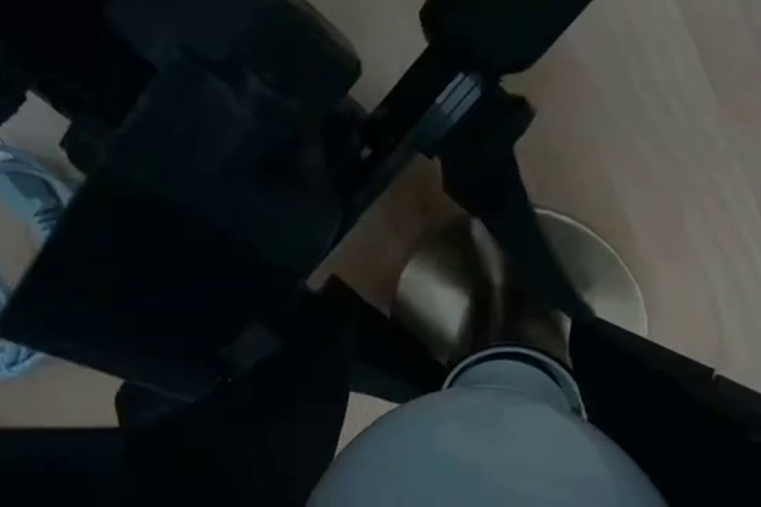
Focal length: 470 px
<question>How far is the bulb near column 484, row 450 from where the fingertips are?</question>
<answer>I estimate 4.7 cm.</answer>
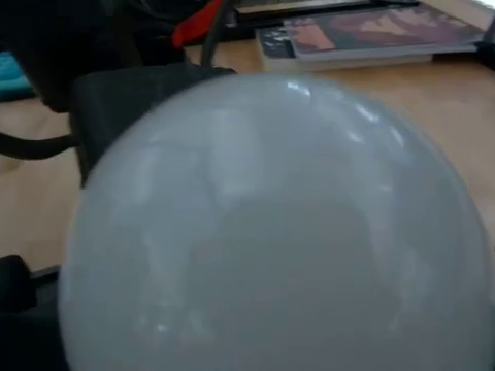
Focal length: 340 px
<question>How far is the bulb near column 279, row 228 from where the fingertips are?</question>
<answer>I estimate 5.6 cm.</answer>
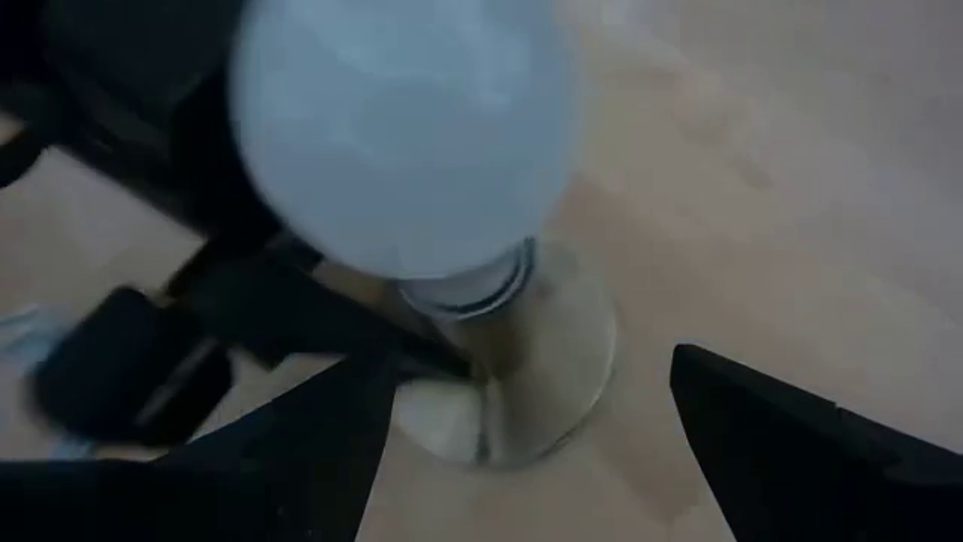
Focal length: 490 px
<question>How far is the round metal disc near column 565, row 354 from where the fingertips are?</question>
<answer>I estimate 10.4 cm.</answer>
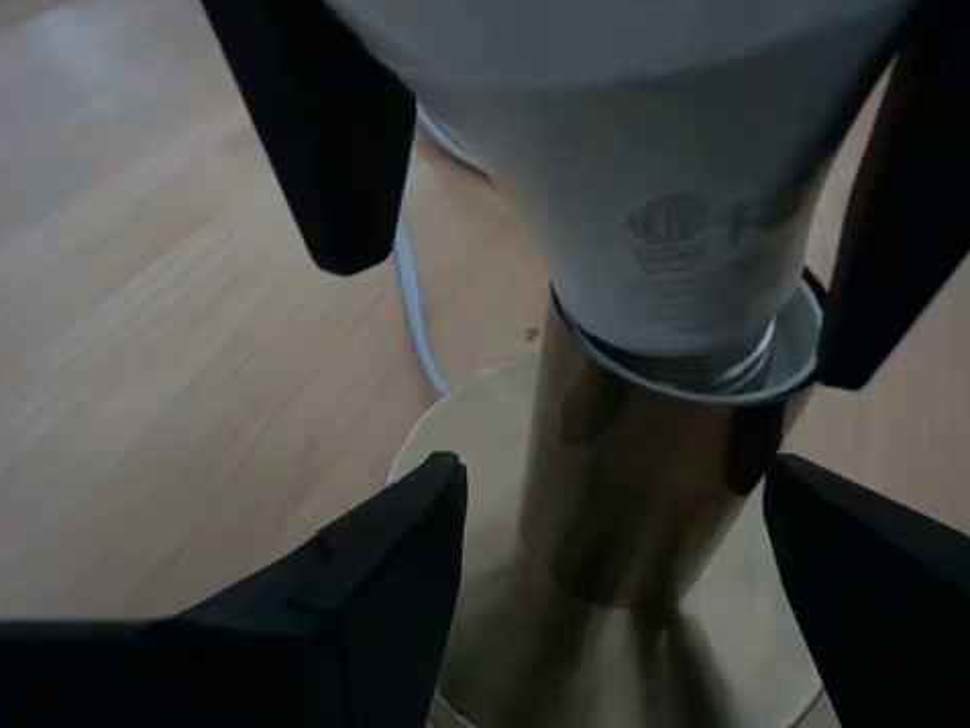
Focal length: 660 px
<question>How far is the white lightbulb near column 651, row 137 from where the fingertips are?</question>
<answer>I estimate 7.0 cm.</answer>
